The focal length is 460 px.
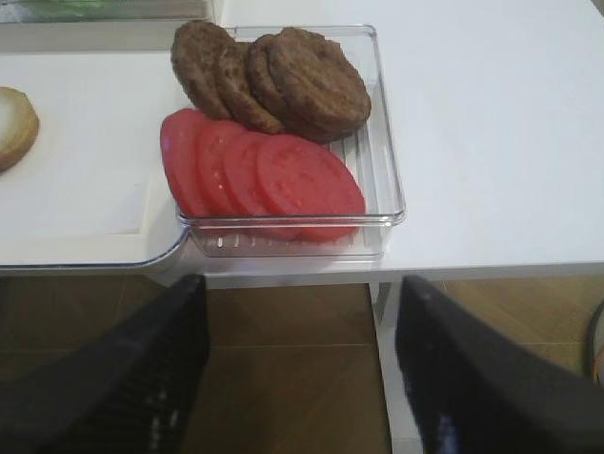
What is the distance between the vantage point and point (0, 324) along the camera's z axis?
1.16m

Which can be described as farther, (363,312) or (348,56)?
(363,312)

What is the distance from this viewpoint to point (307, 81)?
0.32 metres

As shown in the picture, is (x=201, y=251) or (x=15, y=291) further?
(x=15, y=291)

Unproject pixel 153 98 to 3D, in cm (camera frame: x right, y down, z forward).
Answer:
(-12.5, -10.8, 39.3)

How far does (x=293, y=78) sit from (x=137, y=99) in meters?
0.16

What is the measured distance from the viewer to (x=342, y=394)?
3.471 ft

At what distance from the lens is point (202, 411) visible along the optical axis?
105.2cm

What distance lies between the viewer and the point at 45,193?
1.102 ft

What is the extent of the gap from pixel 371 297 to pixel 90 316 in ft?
2.30

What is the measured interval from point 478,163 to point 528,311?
0.94 m

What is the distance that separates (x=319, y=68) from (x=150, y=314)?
277 mm

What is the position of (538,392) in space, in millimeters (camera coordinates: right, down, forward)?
(33, 23, 66)

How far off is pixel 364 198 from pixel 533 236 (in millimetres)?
115

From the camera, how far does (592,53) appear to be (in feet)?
1.39

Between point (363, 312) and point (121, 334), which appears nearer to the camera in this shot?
point (121, 334)

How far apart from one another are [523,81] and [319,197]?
0.777 ft

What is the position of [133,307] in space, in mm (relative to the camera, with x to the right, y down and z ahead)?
(-419, 200, 1174)

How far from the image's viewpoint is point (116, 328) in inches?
3.54

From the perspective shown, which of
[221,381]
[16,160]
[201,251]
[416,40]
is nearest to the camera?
[201,251]

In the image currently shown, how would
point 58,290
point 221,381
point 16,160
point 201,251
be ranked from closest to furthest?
1. point 201,251
2. point 16,160
3. point 221,381
4. point 58,290

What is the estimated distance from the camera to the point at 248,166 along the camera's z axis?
283 millimetres

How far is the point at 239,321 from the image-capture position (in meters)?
1.16
